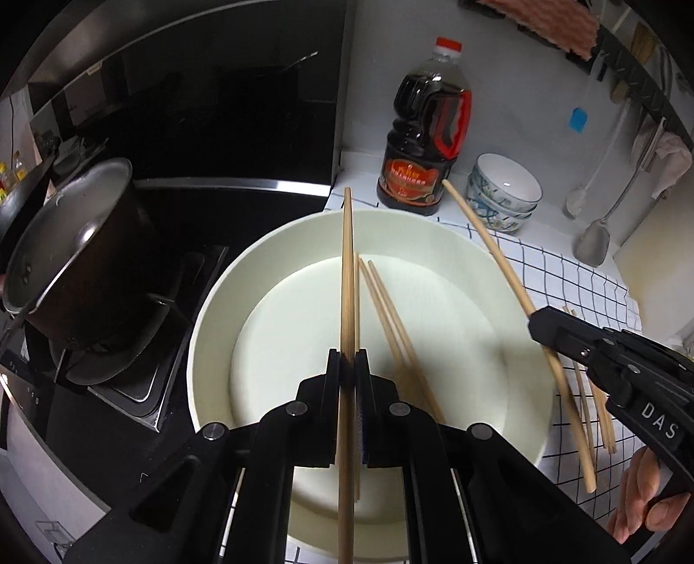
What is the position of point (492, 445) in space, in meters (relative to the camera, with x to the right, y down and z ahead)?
(0.041, 0.044, 0.058)

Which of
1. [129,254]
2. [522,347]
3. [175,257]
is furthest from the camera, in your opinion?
[175,257]

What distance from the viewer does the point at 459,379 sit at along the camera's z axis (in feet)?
0.729

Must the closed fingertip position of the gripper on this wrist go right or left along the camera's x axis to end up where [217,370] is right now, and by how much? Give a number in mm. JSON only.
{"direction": "left", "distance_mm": 102}

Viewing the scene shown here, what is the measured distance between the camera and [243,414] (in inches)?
7.39

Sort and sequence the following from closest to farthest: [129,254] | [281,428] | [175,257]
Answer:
[281,428], [129,254], [175,257]

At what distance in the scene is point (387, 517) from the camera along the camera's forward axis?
149 mm

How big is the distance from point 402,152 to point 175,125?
0.356m

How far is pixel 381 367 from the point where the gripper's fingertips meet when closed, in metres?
0.102

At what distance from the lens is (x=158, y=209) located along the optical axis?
0.347m

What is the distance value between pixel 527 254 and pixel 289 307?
1.155ft

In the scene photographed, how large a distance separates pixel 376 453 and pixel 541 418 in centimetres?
18.5

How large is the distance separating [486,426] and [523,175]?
41.9cm

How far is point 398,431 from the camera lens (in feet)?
0.240

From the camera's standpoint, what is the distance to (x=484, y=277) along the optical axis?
246 millimetres

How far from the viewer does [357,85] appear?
0.312 meters

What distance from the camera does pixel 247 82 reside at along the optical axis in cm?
25.0

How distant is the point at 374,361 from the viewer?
0.226m

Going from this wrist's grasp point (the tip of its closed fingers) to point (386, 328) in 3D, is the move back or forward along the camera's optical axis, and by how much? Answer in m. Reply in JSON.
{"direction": "forward", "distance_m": 0.110}

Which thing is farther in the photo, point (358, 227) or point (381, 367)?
point (358, 227)

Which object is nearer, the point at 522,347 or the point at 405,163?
the point at 522,347

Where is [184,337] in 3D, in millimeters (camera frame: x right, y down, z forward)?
(-168, 48, 235)

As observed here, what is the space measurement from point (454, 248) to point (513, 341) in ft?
0.371

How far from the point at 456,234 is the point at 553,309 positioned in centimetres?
14.6

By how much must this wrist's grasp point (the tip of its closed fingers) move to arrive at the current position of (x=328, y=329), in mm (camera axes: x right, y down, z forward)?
(-16, 1, 109)

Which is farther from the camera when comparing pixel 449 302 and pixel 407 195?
pixel 407 195

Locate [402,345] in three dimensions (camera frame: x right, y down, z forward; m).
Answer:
(0.050, 0.050, 0.235)
